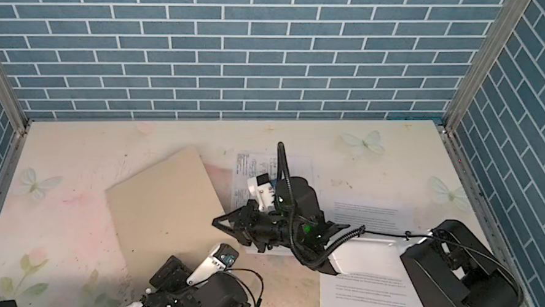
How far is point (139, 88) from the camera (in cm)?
119.8
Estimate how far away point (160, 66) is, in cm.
114.1
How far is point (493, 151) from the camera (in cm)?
110.9
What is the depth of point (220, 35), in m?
1.077
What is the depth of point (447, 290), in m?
0.508
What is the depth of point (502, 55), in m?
1.077
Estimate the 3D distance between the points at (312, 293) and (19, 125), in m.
0.893
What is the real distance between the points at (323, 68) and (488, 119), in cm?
42.8
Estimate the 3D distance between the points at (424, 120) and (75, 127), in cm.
97.4
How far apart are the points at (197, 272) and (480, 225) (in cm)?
69.9
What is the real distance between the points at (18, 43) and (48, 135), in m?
0.253
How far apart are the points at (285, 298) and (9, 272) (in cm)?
58.0
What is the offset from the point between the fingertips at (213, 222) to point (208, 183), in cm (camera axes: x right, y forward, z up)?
-1.2, 7.9, 7.4
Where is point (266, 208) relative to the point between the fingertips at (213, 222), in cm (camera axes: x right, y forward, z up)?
10.2, -3.4, 3.2
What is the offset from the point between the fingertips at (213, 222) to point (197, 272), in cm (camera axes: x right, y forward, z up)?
-2.5, -14.1, -6.5
